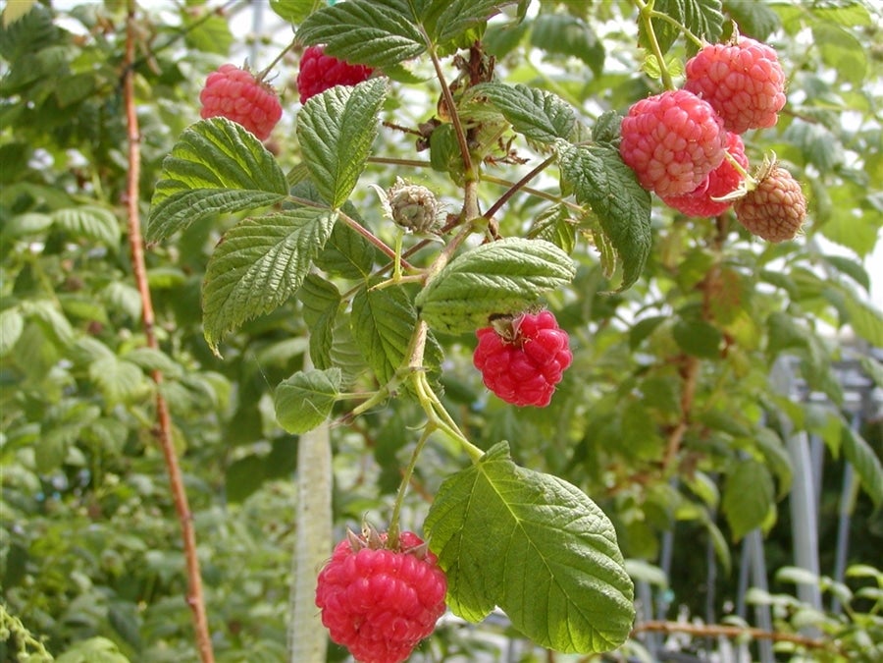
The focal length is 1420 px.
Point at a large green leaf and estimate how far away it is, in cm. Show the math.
Position in the image: (531, 555)
Opposite edges: (444, 482), (627, 635)
Apparent span = sqrt((627 - 444)^2 + (635 - 482)^2) = 239 px
Actual span ≈ 4.7 cm
Distance = focal length * actual span / apparent span = 1420 * 4.7 / 239 = 27.9 cm
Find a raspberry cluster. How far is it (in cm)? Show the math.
Position in the image: (713, 142)
Opposite edges: (694, 56), (751, 231)
Apparent span = sqrt((751 - 694)^2 + (231 - 56)^2) = 184 px
Actual span ≈ 3.9 cm
Distance = focal length * actual span / apparent span = 1420 * 3.9 / 184 = 30.1 cm
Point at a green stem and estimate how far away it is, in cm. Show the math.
Position in the image: (405, 485)
Opposite edges: (389, 546), (428, 422)
Apparent span = sqrt((428 - 389)^2 + (546 - 422)^2) = 130 px
Actual span ≈ 2.6 cm
Distance = focal length * actual span / apparent span = 1420 * 2.6 / 130 = 28.4 cm
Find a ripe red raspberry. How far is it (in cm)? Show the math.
Position in the image: (672, 141)
Opposite edges: (625, 162), (720, 120)
Apparent span = sqrt((720 - 625)^2 + (162 - 120)^2) = 104 px
Actual span ≈ 2.1 cm
Distance = focal length * actual span / apparent span = 1420 * 2.1 / 104 = 28.7 cm
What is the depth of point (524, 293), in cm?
26.3
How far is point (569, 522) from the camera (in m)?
0.279
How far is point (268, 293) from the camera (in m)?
0.281
